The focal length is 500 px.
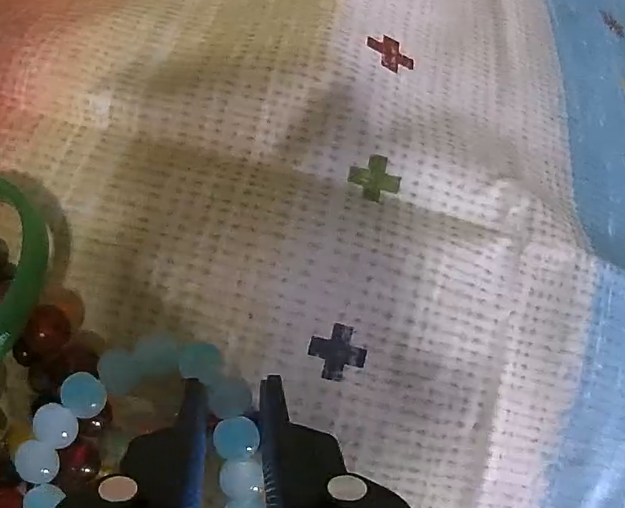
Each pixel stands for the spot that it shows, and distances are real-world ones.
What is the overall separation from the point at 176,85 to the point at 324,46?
5.6 cm

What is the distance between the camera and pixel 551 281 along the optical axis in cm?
15.6

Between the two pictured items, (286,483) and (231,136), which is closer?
(286,483)

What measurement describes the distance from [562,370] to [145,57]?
17.9 centimetres

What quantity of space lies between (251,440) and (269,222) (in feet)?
0.206

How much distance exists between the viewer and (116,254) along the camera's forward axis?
135 millimetres

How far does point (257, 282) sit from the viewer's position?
0.139 metres

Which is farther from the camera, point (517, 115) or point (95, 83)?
point (517, 115)

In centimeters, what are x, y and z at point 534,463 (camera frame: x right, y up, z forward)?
(7.3, -6.5, 13.7)

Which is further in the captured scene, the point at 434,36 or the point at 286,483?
the point at 434,36

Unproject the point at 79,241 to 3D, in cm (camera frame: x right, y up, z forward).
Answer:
(-6.9, 0.4, 13.4)

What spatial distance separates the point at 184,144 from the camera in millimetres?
150

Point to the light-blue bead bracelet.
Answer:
(242,477)

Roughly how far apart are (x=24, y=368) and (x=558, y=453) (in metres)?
0.169

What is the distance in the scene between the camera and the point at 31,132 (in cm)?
14.3

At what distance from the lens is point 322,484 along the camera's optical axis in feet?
0.266

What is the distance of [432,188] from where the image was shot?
0.158 m

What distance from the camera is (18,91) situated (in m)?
0.146
